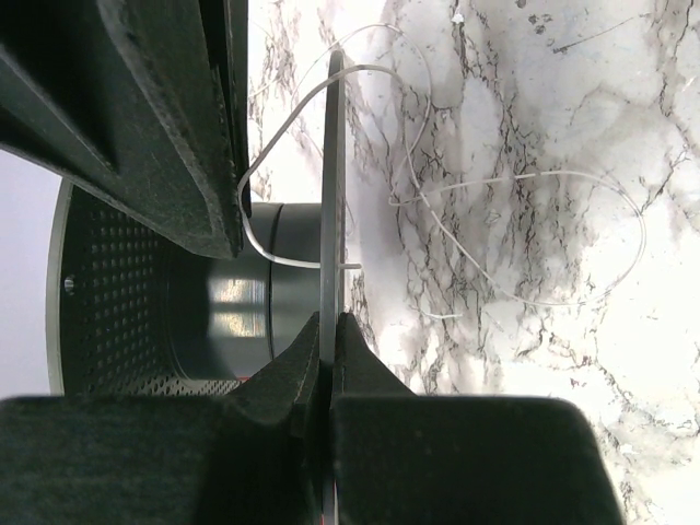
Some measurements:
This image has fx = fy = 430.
Between the spot at (528, 289) and the spot at (385, 321), the object deeper in the scene is the spot at (385, 321).
The spot at (611, 141) is farther from the camera than the spot at (313, 341) by eleven centimetres.
The distance between the camera and the spot at (386, 116) comes out to thirty centimetres.
Looking through the camera, the spot at (32, 276) is about forty-nine centimetres away.
Seen from the camera, the spot at (587, 25) lies at a depth of twenty-two centimetres.
